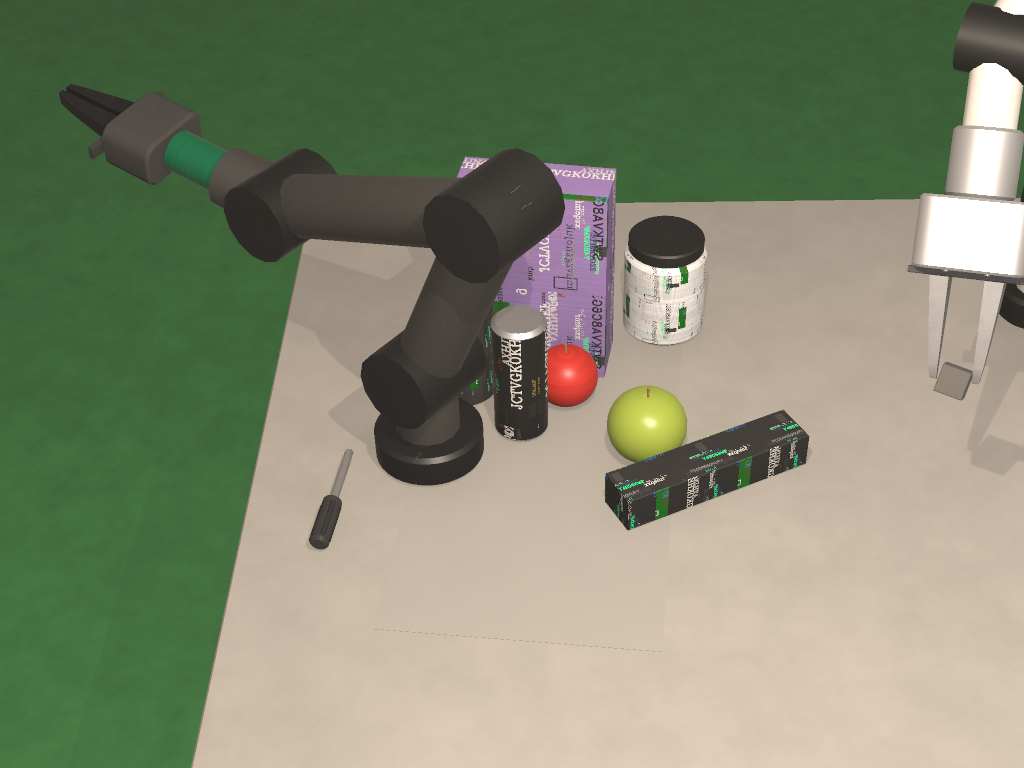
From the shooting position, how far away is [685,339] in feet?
5.296

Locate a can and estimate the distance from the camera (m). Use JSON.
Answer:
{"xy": [520, 372], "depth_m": 1.448}

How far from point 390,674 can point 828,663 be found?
1.207 ft

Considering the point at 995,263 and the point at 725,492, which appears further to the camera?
the point at 725,492

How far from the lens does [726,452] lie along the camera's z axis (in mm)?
1433

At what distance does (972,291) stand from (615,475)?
52.4 centimetres

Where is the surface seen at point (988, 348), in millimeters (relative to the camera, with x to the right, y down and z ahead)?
(404, -30, 1297)

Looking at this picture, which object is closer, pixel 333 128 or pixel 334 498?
pixel 334 498

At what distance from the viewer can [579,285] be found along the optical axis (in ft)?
4.958

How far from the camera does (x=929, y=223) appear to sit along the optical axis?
1.285 m

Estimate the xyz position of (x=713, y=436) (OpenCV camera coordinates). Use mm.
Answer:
(191, 50, 1451)

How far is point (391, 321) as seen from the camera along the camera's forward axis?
5.463ft

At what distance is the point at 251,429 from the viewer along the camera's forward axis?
2707mm

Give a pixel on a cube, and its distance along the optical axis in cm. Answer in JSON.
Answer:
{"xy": [953, 381], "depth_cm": 130.4}

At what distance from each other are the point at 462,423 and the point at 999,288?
0.510 m

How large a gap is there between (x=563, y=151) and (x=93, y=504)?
1.374 metres

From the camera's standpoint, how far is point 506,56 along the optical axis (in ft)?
12.329

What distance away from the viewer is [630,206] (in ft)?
5.999

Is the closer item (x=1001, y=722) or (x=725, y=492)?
(x=1001, y=722)
